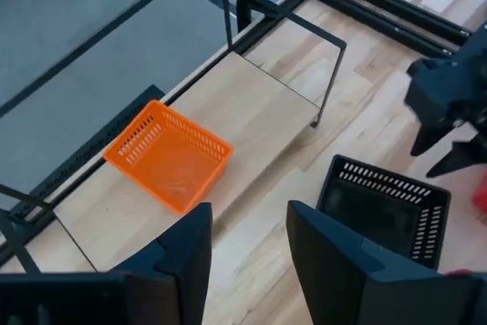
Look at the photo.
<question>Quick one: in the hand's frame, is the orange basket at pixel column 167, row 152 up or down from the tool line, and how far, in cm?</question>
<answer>You'd move 9.3 centimetres down.</answer>
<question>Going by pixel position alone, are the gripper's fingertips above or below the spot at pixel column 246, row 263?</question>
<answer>In the image, the gripper's fingertips are above the spot at pixel column 246, row 263.</answer>
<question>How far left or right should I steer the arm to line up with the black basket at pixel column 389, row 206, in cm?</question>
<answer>My estimate is 24.0 centimetres to the right.</answer>
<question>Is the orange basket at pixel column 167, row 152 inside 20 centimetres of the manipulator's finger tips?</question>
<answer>No</answer>
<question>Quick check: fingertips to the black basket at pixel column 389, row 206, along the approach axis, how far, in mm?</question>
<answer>About 295 millimetres, forward only.</answer>
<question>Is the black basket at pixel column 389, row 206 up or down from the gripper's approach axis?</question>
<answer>Move down.</answer>
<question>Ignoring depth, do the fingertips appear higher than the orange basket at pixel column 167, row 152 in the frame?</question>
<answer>No.</answer>
